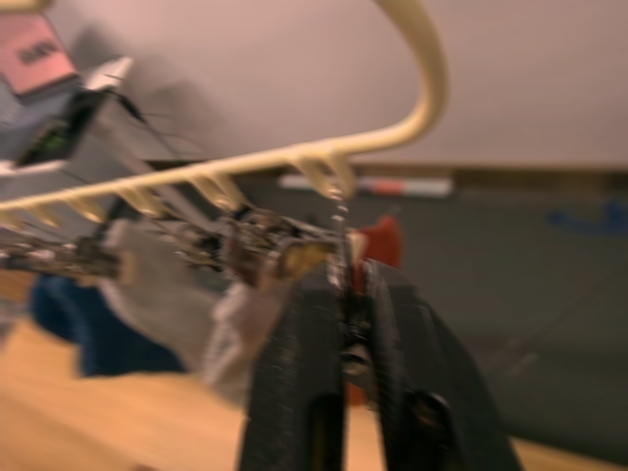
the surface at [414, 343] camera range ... 7 cm
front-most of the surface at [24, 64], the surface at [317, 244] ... the surface at [317, 244]
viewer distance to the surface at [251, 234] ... 12 cm
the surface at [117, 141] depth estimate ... 105 cm
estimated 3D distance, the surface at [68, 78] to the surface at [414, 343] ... 130 cm
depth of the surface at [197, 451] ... 35 cm
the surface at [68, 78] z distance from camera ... 106 cm
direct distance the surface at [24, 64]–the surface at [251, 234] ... 137 cm
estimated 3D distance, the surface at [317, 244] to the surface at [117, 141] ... 110 cm
